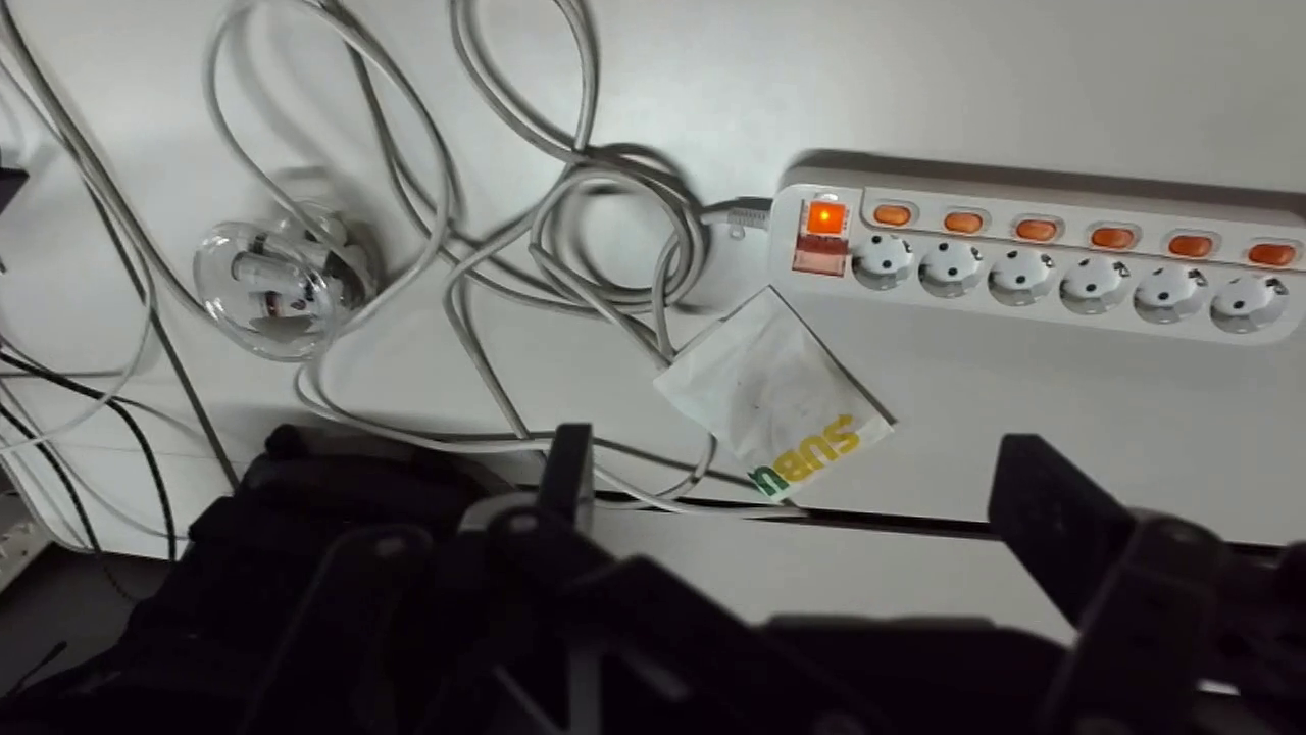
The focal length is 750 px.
**Question:** How about the white paper packet at (755, 381), does it exceed 7 centimetres across?
**Answer:** yes

**Question:** What is the distance between the camera and the white paper packet at (755, 381) in cm? Reply in plain English.
**Answer:** The photo places the white paper packet at (755, 381) at a depth of 58.8 centimetres.

